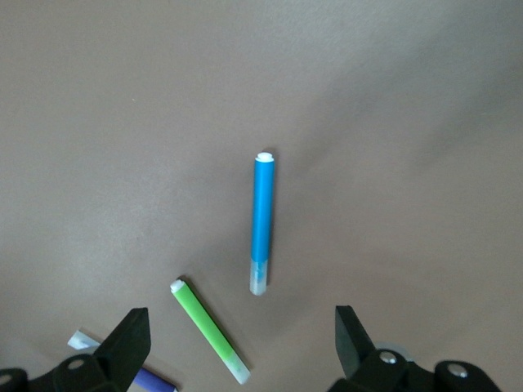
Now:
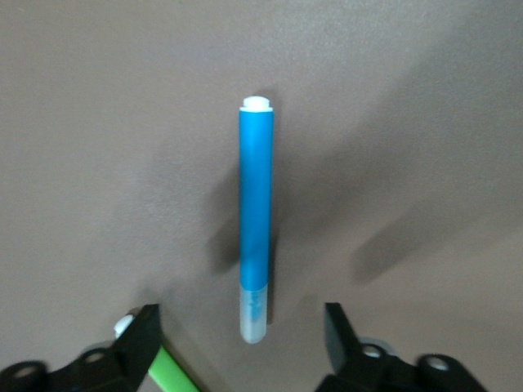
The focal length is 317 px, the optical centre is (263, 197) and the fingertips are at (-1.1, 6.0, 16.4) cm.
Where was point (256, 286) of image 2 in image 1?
[261, 259]
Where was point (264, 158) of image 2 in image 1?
[268, 188]
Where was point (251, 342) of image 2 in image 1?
[256, 294]
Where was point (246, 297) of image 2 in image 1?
[254, 266]
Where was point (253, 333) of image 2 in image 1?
[258, 289]
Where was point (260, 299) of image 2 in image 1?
[263, 267]
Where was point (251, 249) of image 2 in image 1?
[259, 237]
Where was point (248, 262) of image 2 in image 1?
[256, 246]
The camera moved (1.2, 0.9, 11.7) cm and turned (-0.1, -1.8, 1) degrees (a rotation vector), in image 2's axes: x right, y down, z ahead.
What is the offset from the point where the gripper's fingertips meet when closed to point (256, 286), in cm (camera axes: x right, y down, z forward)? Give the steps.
Match in image 1: (261, 259)
Lens distortion: small, but the parallax is too slight for a reliable depth
Estimated depth ≈ 16.8 cm
Right of the camera = (x - centre x) × depth / focal length = (256 - 263) × 16.8 / 317 = -0.4 cm
Down from the camera = (y - centre y) × depth / focal length = (286 - 197) × 16.8 / 317 = 4.7 cm
Offset = (right, down, depth) - fingertips = (-0.4, 4.7, 16.8) - (-1.1, 6.0, 16.4) = (0.7, -1.3, 0.4) cm
If I closed now, would that point be between the fingertips? maybe
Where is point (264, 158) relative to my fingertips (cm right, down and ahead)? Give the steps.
Match in image 1: (268, 188)
Lens distortion: small, but the parallax is too slight for a reliable depth
Estimated depth ≈ 14.4 cm
Right of the camera = (x - centre x) × depth / focal length = (264 - 263) × 14.4 / 317 = 0.0 cm
Down from the camera = (y - centre y) × depth / focal length = (158 - 197) × 14.4 / 317 = -1.8 cm
Offset = (right, down, depth) - fingertips = (0.0, -1.8, 14.4) - (-1.1, 6.0, 16.4) = (1.1, -7.8, -2.0) cm
If I closed now, would that point be between the fingertips? no
